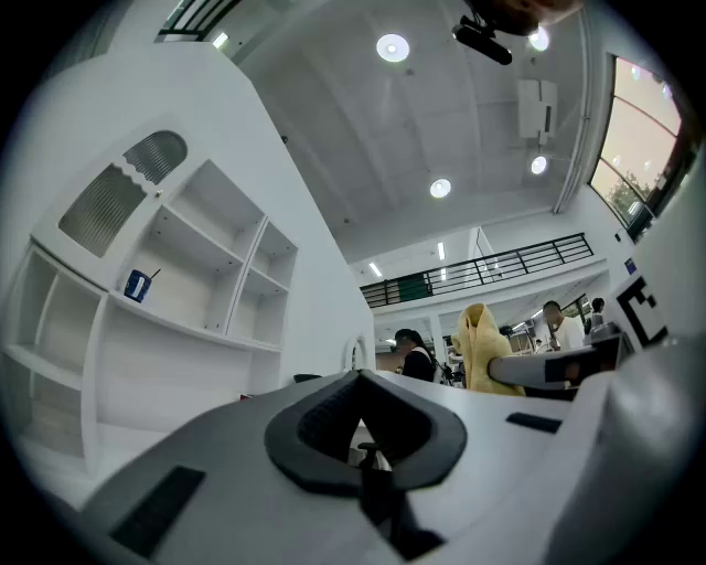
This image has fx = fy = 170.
As far as I can tell, the spot at pixel 322,220 is 2.00 m from the camera.
Measured from the camera, the cloth located at 475,344 is 0.15 m away.
Of the spot at pixel 275,155 and the spot at pixel 395,151, the camera is closer to the spot at pixel 275,155.
The range from the camera to the spot at pixel 290,222 is 1.37 m.
Along the camera's viewing axis, the spot at pixel 503,205 is 3.45 m out.
The estimated depth of the spot at pixel 498,309 from the camera is 3.56 m.
The spot at pixel 301,272 lies at roughly 1.39 m from the camera.
